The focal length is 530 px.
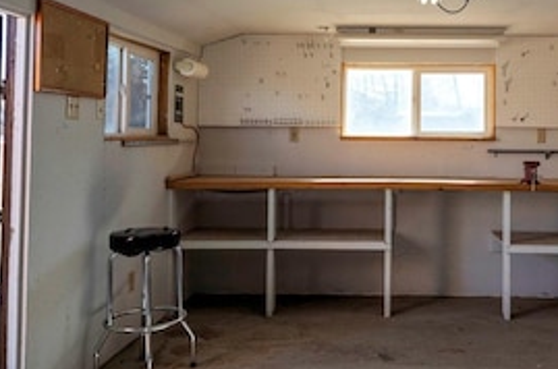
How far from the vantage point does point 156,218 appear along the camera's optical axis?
4.15 m

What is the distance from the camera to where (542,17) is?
11.1 ft

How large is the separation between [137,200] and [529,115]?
3141mm

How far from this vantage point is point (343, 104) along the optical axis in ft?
15.0

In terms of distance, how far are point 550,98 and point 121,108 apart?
3.35 meters

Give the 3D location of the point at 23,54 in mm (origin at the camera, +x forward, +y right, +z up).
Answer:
(2711, -1149, 630)

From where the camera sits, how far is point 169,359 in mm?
3576

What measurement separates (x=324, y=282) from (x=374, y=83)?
1789 millimetres

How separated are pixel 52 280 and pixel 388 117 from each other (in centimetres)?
277

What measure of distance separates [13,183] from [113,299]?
112cm

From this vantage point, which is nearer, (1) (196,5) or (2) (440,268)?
(1) (196,5)

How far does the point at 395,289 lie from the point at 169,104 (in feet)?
7.96

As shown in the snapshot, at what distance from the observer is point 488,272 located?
4.41 meters

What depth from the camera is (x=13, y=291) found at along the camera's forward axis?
2.83 metres

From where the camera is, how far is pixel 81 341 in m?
3.33

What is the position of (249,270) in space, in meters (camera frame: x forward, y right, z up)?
(4.84, -0.19, -0.71)

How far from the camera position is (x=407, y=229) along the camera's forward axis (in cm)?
453

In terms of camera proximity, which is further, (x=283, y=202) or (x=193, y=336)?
(x=283, y=202)

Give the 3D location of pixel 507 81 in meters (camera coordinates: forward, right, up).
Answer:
(4.18, 1.97, 0.88)

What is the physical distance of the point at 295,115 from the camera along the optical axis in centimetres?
458

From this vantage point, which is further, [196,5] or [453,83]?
[453,83]
